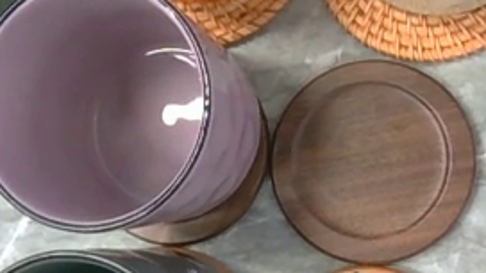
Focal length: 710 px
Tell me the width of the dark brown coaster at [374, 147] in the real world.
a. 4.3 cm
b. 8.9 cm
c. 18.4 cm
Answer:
b.
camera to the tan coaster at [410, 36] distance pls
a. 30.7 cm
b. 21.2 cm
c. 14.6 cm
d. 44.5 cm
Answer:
a.
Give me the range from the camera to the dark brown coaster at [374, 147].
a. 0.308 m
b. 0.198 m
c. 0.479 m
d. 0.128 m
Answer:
a.
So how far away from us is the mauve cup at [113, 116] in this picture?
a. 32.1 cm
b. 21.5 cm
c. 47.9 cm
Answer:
a.
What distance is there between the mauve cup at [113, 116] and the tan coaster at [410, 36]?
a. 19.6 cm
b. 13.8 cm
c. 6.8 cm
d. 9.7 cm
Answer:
b.
